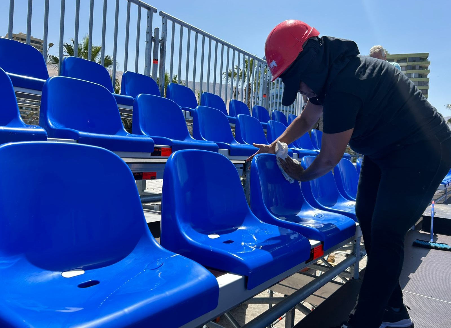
how big is the blue plastic stadium seat at pixel 221,220 lengthwise
0.55 metres.
